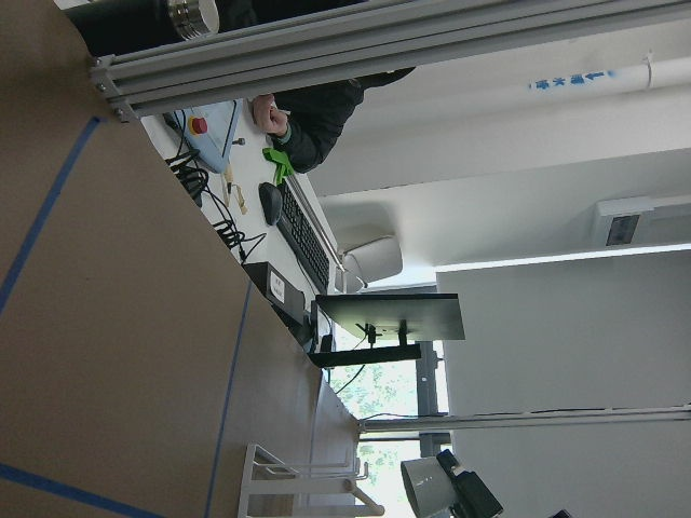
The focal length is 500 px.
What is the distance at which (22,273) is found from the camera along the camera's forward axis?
431mm

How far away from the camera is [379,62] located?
0.501 meters

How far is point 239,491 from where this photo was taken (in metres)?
0.759

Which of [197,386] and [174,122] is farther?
[174,122]

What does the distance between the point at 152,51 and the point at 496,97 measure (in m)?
2.165

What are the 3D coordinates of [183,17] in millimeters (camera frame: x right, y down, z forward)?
(-178, -267, 548)

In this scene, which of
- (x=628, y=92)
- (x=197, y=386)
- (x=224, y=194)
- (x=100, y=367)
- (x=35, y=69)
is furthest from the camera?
(x=628, y=92)

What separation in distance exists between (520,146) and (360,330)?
1480 mm

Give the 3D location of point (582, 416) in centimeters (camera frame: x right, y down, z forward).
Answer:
(62.8, 41.0, 133.2)

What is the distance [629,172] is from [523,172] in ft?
1.578

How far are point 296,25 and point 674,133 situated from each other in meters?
2.294

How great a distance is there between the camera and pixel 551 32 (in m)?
0.472

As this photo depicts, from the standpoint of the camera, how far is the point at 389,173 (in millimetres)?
2489

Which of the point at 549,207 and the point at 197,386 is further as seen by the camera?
the point at 549,207

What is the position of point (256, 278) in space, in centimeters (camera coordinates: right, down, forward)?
(-18.7, 3.6, 104.9)

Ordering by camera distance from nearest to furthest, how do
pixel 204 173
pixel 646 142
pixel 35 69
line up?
pixel 35 69 < pixel 204 173 < pixel 646 142

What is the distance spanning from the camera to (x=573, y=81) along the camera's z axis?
2296 mm

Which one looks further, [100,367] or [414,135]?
[414,135]

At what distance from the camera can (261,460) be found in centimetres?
84.0

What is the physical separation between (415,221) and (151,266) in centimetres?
215.4

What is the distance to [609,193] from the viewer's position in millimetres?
2415

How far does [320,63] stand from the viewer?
1.648ft

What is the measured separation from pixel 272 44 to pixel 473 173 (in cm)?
200.7
